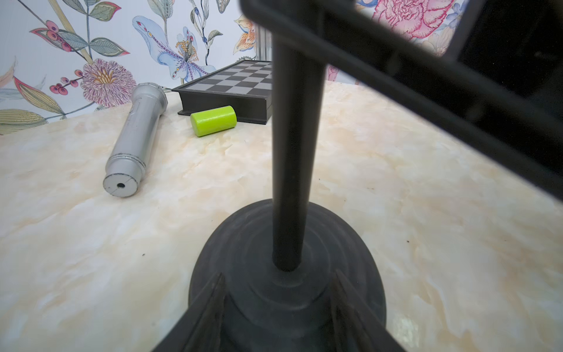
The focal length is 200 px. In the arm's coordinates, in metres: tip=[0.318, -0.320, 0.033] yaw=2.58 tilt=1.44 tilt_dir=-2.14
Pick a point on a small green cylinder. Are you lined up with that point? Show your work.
Small green cylinder: at (210, 121)
Where the gripper would land if lowered straight down: (279, 283)
Gap right in the picture ~ -0.092 m
Gap up in the picture ~ 0.208 m
Picture right, in the arm's axes = (cos(yaw), sin(yaw)) = (cos(2.58), sin(2.58)) = (-0.846, 0.533)
Picture up, in the arm's axes = (-sin(yaw), cos(yaw)) = (-0.533, -0.846)
Move = gap right * picture right + gap up * picture up = -0.092 * (-0.846, 0.533) + 0.208 * (-0.533, -0.846) = (-0.033, -0.225) m
Target = tip + move = (0.318, -0.320) + (-0.033, -0.225) = (0.285, -0.545) m
Distance to move = sqrt((-0.033)**2 + (-0.225)**2) = 0.227 m
Lined up (within 0.02 m)? 0.227 >= 0.02, so no
